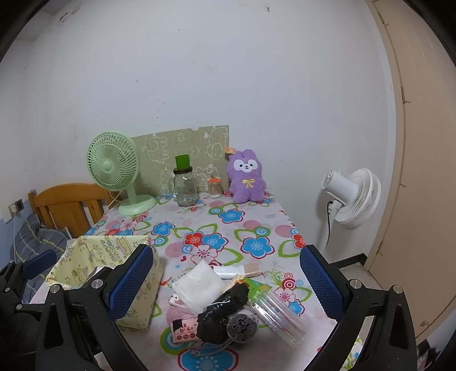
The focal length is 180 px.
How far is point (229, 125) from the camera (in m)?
0.68
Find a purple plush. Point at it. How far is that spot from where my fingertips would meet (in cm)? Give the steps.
Where the fingertips would meet: at (227, 244), depth ~ 12.9 cm
Purple plush: at (247, 186), depth ~ 62.1 cm
Ahead = object depth - fingertip depth = 62.1 - 12.9 = 49.2 cm
Right of the fingertips ~ 7.5 cm
Down from the fingertips ~ -7.0 cm
Straight-line distance = sqrt(ahead**2 + right**2 + down**2) = sqrt(49.2**2 + 7.5**2 + (-7.0)**2) = 50.3 cm
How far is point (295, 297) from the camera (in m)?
0.26
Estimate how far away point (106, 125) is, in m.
0.63
